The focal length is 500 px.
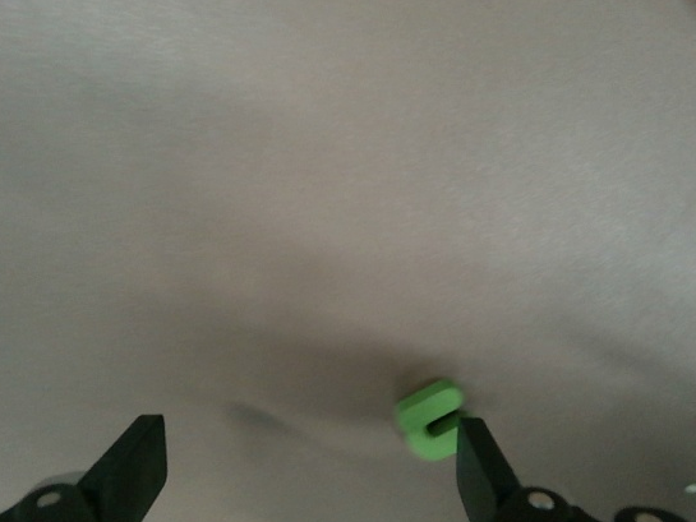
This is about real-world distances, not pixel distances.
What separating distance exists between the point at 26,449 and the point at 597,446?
0.210 meters

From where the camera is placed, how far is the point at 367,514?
0.185m

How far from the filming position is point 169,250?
0.167 m

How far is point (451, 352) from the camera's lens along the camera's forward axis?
0.174m

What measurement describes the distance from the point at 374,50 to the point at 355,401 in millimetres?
119

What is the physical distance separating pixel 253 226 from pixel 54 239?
0.069 meters

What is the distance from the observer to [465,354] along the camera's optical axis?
174mm

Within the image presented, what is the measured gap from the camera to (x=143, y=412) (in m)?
0.178

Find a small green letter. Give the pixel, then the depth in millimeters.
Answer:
(427, 416), 169 millimeters

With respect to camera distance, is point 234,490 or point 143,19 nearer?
point 143,19

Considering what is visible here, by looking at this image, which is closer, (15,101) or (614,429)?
(15,101)

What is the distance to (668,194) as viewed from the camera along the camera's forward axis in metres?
0.165

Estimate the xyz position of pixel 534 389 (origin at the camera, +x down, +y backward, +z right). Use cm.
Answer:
(4.6, -17.7, 6.6)

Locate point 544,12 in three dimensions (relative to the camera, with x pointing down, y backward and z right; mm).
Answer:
(-78, -155, 62)

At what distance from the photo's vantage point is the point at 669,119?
0.161 m

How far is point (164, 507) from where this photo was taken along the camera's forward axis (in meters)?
0.184

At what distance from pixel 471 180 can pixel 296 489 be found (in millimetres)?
128
